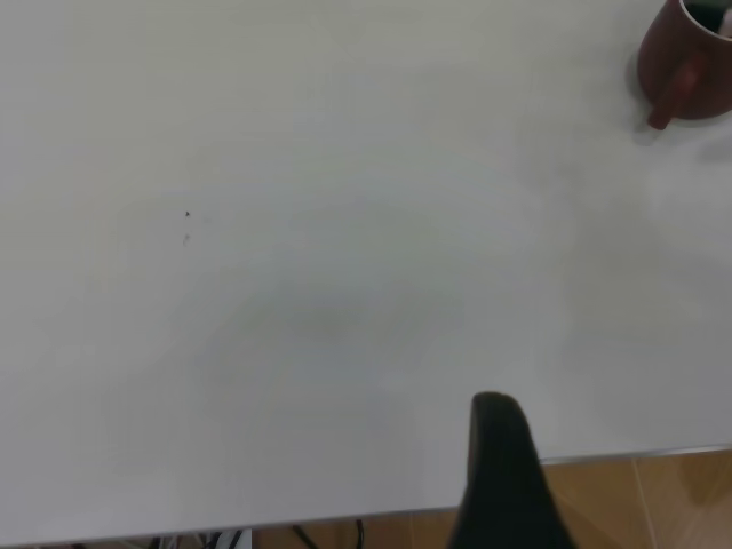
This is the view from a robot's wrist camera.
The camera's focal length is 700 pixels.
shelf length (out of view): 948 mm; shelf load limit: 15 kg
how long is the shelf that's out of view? 948 mm
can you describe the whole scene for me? a mostly bare white tabletop fills the view, with a dark red mug partly cut off in the top right corner. a dark gripper finger pokes in from the bottom, and past the table's edge there's a brown floor and some dark cables.
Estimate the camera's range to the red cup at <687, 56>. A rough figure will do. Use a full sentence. The red cup at <687, 56> is at a depth of 20 inches.
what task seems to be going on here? it's hard to tell, but the gripper may be about to reach for something on the table.
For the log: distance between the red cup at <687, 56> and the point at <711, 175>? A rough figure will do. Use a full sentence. The red cup at <687, 56> and the point at <711, 175> sit about 4 inches from each other.
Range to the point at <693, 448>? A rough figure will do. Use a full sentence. The photo places the point at <693, 448> at a depth of 18 inches.
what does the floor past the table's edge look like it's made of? wood or wood-look tiles
